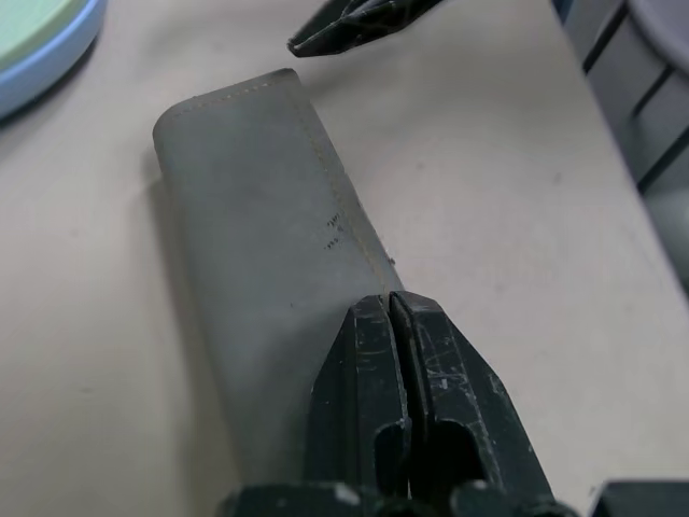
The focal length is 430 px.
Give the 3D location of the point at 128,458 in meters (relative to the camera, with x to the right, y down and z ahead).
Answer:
(-0.062, 0.057, 0.120)

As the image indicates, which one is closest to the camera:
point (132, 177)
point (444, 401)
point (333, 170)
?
point (444, 401)

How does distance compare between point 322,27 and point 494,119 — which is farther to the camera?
point 494,119

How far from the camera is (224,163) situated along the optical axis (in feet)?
0.425

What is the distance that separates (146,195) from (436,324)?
13.0 cm

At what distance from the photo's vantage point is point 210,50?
200mm

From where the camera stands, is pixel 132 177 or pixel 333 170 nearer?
pixel 333 170

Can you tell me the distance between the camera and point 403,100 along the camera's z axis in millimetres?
180

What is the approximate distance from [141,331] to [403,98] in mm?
136

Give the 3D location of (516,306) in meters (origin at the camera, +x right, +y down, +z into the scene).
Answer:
(0.057, 0.015, 0.141)

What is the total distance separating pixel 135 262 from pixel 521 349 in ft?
0.436

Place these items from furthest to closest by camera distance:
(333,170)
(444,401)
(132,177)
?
(132,177) > (333,170) > (444,401)

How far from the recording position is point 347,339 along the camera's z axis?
76 millimetres

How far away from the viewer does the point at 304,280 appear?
11.1cm

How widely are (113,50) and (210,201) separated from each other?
130mm

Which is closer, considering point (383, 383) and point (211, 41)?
point (383, 383)

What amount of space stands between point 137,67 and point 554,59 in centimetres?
19.3

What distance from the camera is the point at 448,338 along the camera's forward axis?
74mm

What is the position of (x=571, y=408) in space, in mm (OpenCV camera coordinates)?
(67, 44, 126)

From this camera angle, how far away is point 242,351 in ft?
0.347

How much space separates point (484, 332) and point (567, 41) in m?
0.156

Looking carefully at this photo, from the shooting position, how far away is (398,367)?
0.068 m

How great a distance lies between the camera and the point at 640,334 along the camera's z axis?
0.137m
